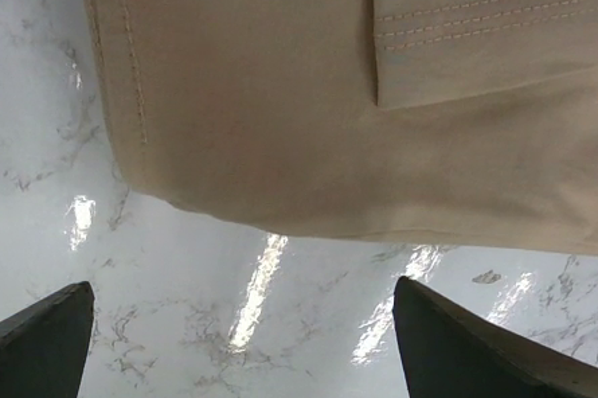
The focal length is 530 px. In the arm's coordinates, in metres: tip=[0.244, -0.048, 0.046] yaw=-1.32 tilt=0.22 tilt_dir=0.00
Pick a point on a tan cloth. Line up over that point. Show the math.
Tan cloth: at (432, 73)
Going straight down, the gripper lands at: (235, 213)
Error right in the picture ≈ 0.055 m
Error up in the picture ≈ 0.051 m
Picture right, in the arm's axes = (cos(yaw), sin(yaw)) = (cos(-1.32), sin(-1.32)) = (0.248, -0.969)
Picture up, in the arm's axes = (-sin(yaw), cos(yaw)) = (0.969, 0.248)
Move = error right × picture right + error up × picture up = 0.055 × (0.248, -0.969) + 0.051 × (0.969, 0.248) = (0.063, -0.041) m
Target = tip + move = (0.244, -0.048) + (0.063, -0.041) = (0.307, -0.089) m
Length of the move = √(0.063² + (-0.041)²) = 0.075 m
Lined up already (within 0.02 m)? 0.075 ≥ 0.02, so no
